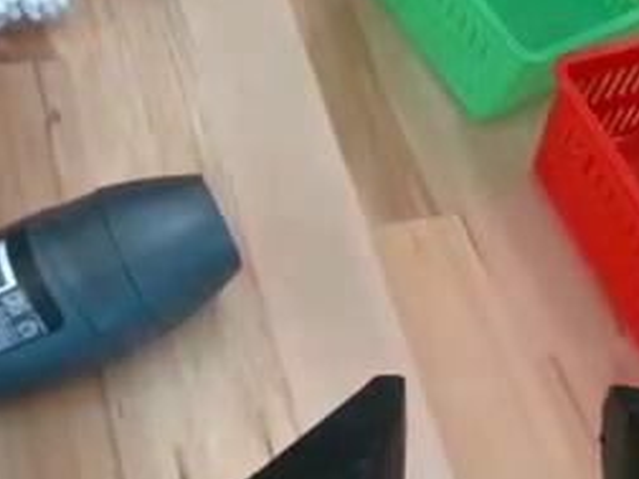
Prompt: What is the depth value of the surface at x=389, y=389? Answer in centimetres. Digits only.
Response: 10.2

Prompt: farther from camera: the surface at x=199, y=221 or the surface at x=604, y=206?
Response: surface at x=604, y=206

Prompt: distance camera the surface at x=3, y=442
Answer in centimetres. Digits only.
Response: 24.2

